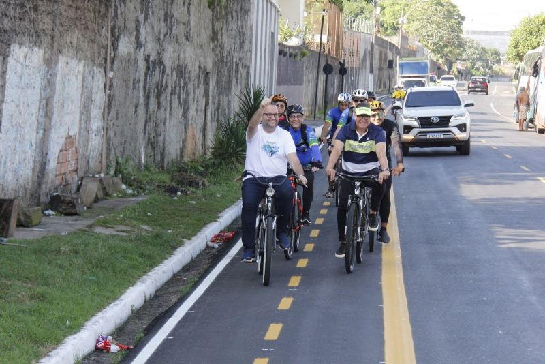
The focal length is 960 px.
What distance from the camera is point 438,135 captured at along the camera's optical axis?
26484 mm

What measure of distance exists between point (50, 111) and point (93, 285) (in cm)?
486

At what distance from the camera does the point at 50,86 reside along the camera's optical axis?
12961 mm

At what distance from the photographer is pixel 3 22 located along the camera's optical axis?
11.3m

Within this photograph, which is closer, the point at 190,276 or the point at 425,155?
the point at 190,276

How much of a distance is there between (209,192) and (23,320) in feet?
31.7

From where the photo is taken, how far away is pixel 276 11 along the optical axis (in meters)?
35.7

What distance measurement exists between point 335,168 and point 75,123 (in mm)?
4529

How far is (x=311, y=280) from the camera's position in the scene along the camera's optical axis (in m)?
10.1

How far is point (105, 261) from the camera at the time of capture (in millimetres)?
9820

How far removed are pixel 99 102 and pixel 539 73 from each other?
26.6 meters

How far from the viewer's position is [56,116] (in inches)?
523

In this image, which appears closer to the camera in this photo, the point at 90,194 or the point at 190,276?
the point at 190,276

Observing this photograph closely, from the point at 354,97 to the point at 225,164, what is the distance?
6516 mm

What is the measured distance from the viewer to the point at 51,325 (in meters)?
7.25

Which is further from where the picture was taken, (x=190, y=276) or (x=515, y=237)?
(x=515, y=237)

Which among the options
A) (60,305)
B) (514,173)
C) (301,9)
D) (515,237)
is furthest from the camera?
(301,9)

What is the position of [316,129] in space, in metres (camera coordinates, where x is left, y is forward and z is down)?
(-1.62, 35.44, -1.92)

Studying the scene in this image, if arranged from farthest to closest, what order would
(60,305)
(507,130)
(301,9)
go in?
(301,9) → (507,130) → (60,305)

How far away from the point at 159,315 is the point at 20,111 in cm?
442

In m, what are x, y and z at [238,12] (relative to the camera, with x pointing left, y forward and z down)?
(0.94, 26.16, -4.61)

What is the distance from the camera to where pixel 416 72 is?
69312 millimetres

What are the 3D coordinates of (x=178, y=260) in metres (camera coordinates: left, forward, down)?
(1.05, 10.72, 0.87)
